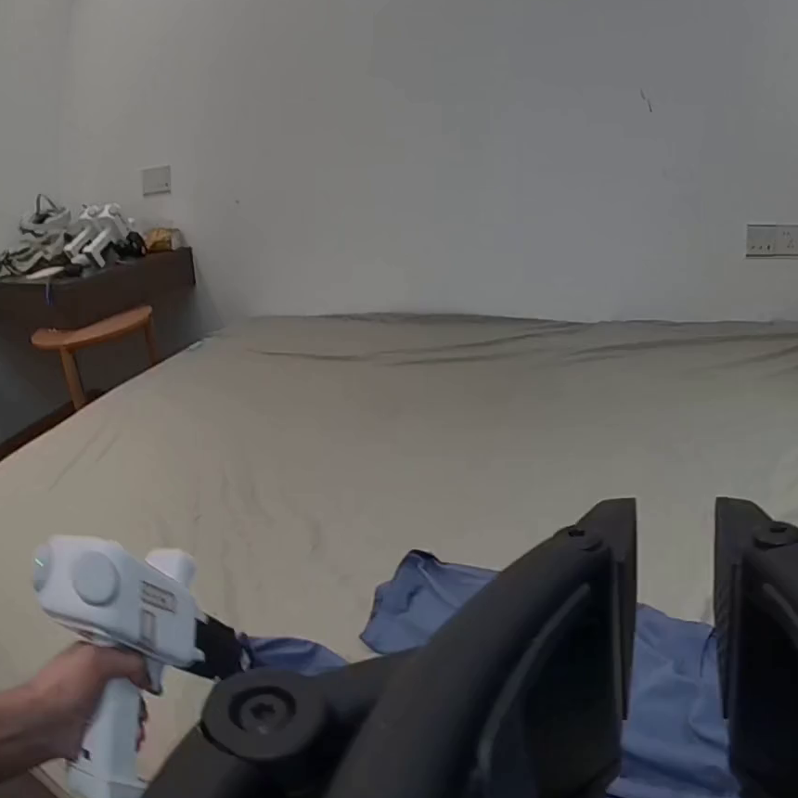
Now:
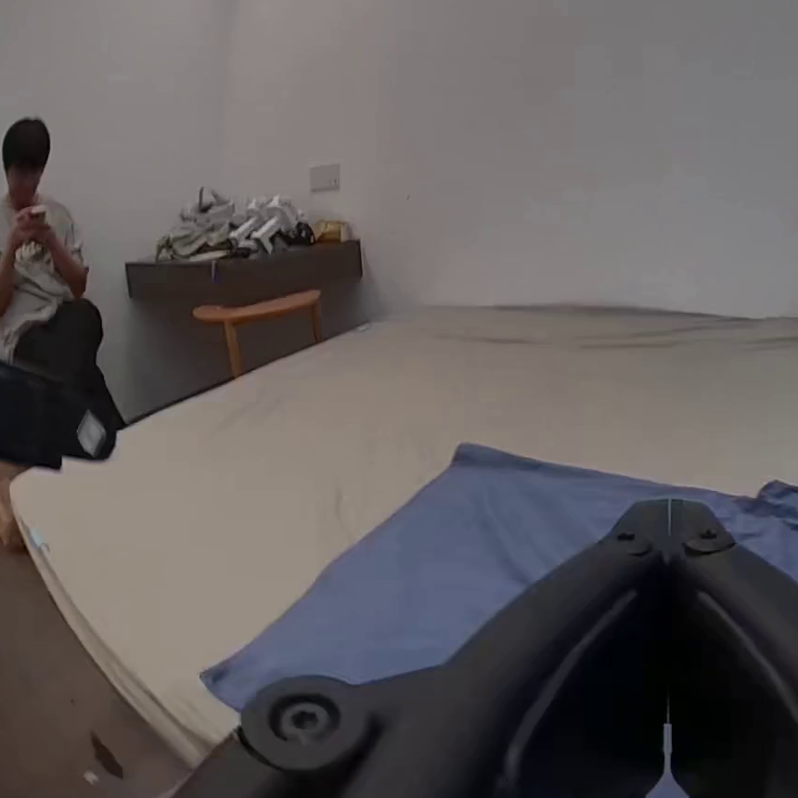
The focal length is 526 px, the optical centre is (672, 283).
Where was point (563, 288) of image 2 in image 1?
[394, 295]
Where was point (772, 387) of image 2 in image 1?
[597, 404]
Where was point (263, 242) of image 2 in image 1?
[96, 257]
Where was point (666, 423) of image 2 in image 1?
[487, 451]
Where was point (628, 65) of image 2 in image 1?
[460, 61]
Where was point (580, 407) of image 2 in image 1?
[402, 436]
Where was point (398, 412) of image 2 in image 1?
[226, 449]
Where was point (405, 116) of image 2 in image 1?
[235, 114]
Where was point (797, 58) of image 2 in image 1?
[634, 57]
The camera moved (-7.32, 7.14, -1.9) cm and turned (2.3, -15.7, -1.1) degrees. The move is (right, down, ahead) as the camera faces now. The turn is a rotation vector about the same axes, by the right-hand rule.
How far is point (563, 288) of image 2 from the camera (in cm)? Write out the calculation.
Match in image 1: (394, 295)
Lens distortion: too large to triangulate
Depth by eye ≈ 164.9 cm
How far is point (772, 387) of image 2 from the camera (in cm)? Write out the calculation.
Match in image 1: (597, 404)
Lens distortion: small
Without the rotation = (597, 404) rotated by (-2.3, 15.7, 1.1) degrees = (739, 426)
Disparity in y = 426 - 387 = 39 px
Pixels from centre = 426 - 283 = 143 px
Depth = (focal length * move down - pixels from centre * move ahead) / disparity = (526 * 7.14 - 143 * (-1.9)) / 39 = (3755.64 - (-271.7)) / 39 = 4027.34 / 39 = 103.3 cm
